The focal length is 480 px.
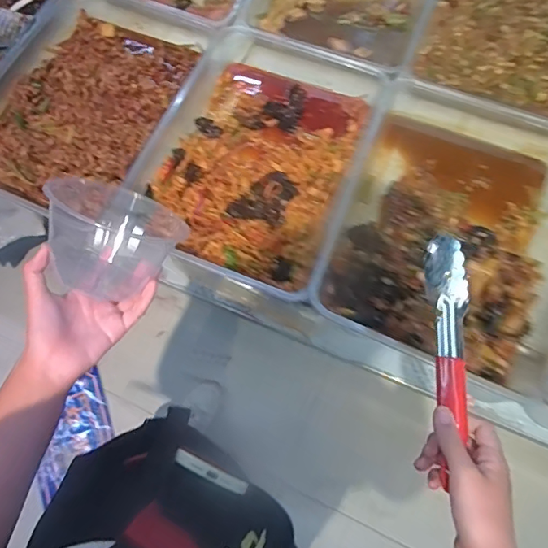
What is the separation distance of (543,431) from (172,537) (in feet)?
4.08

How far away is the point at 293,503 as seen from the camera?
145.0cm

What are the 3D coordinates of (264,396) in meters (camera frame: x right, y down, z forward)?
(-0.035, 0.367, 1.492)

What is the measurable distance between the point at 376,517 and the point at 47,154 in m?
1.23

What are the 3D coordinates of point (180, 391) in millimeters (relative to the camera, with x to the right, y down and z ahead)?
(-288, 350, 1449)

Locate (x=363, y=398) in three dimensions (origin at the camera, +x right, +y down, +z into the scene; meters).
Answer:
(0.246, 0.346, 1.419)

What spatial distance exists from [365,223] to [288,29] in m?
0.42

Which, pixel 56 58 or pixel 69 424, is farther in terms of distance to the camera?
pixel 69 424

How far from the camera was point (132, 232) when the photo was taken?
0.49 metres

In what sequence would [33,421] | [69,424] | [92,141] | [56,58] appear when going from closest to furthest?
[33,421], [92,141], [56,58], [69,424]

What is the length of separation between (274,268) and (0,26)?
0.71 meters

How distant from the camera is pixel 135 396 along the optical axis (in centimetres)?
143.7

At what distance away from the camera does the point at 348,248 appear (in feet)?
2.24

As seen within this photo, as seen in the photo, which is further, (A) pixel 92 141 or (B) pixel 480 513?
(A) pixel 92 141

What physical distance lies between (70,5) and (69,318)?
66.8 cm

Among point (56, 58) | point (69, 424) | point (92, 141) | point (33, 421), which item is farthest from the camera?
point (69, 424)

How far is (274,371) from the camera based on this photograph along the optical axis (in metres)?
1.48

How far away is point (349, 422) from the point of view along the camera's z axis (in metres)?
1.43

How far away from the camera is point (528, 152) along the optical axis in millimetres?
793

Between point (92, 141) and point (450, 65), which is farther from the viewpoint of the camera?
point (450, 65)

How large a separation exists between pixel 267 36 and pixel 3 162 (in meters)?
0.50

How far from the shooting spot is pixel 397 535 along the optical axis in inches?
52.46

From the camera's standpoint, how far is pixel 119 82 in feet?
2.58
